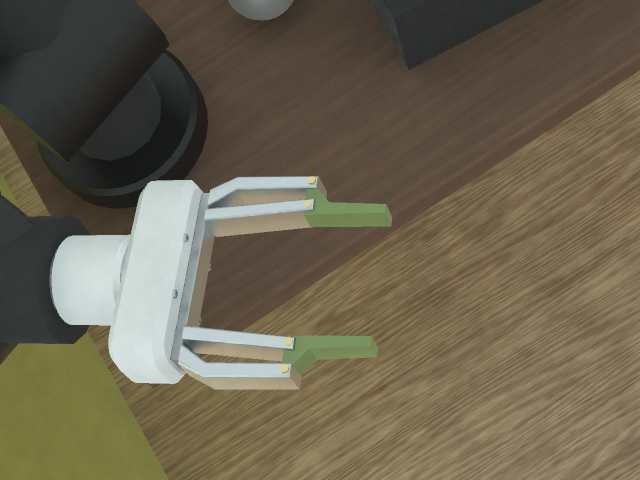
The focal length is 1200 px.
Q: Need the camera-distance difference: the spot at pixel (x=19, y=410) minus the spot at pixel (x=225, y=225).
A: Approx. 47.7cm.
Q: The spot at pixel (x=166, y=142) is how far from the camera?
A: Approx. 87.3cm.
Q: Depth-wise, which is further back, the spot at pixel (x=415, y=323) or the spot at pixel (x=120, y=298)?
A: The spot at pixel (x=415, y=323).
Q: The spot at pixel (x=332, y=182) is how far from the camera?
A: Approx. 87.6cm.
Q: Camera distance of the spot at pixel (x=637, y=404)?
A: Approx. 146.7cm.
